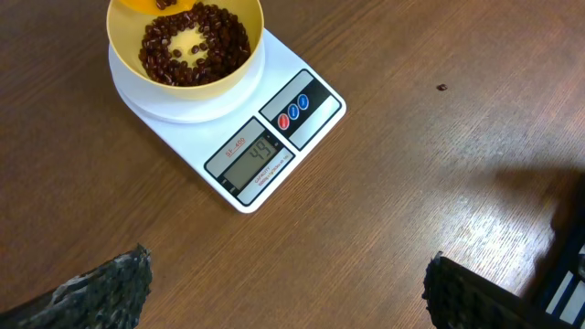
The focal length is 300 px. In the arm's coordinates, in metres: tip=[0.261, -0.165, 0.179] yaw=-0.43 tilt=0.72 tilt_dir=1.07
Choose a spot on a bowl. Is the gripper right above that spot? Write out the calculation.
Bowl: pixel (126, 22)
Spot straight below the gripper: (277, 252)
Gap right in the image: about -0.130 m
Gap up in the image: about 0.180 m
Image right, in the arm's axes = (cos(yaw), sin(yaw)) = (cos(-0.43), sin(-0.43)) = (0.909, -0.417)
Image up, in the arm's axes = (-sin(yaw), cos(yaw)) = (0.417, 0.909)
Move = gap right * image right + gap up * image up = -0.130 * (0.909, -0.417) + 0.180 * (0.417, 0.909) = (-0.043, 0.218) m
New position = tip + move = (0.261, -0.165) + (-0.043, 0.218) = (0.218, 0.053) m
Length of the move = sqrt((-0.043)^2 + 0.218^2) = 0.222 m
Lined up (within 0.02 m)? 0.222 >= 0.02, so no
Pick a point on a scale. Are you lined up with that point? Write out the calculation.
Scale: pixel (244, 133)
Spot straight below the gripper: (277, 252)
Gap right in the image: about -0.034 m
Gap up in the image: about 0.108 m
Image right, in the arm's axes = (cos(yaw), sin(yaw)) = (cos(-0.43), sin(-0.43)) = (0.909, -0.417)
Image up, in the arm's axes = (-sin(yaw), cos(yaw)) = (0.417, 0.909)
Move = gap right * image right + gap up * image up = -0.034 * (0.909, -0.417) + 0.108 * (0.417, 0.909) = (0.014, 0.112) m
New position = tip + move = (0.261, -0.165) + (0.014, 0.112) = (0.275, -0.053) m
Length of the move = sqrt(0.014^2 + 0.112^2) = 0.113 m
Lined up (within 0.02 m)? 0.113 >= 0.02, so no
